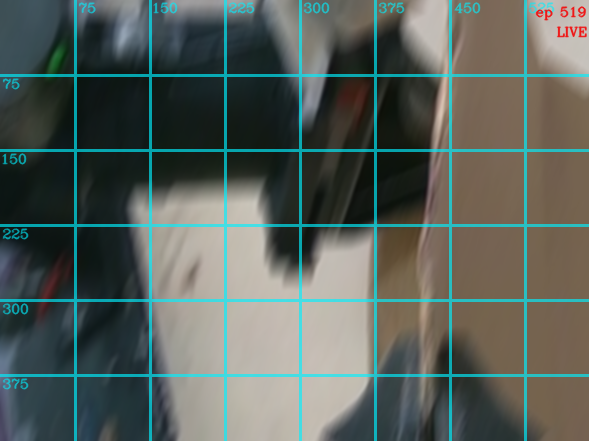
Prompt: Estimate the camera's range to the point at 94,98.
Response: 25.2 centimeters

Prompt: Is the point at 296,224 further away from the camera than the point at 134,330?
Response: no

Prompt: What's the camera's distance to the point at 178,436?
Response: 48.6 centimeters

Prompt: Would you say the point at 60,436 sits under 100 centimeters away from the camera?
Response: yes

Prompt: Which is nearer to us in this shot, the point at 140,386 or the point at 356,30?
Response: the point at 356,30

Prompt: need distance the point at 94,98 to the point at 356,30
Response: 8.1 centimeters

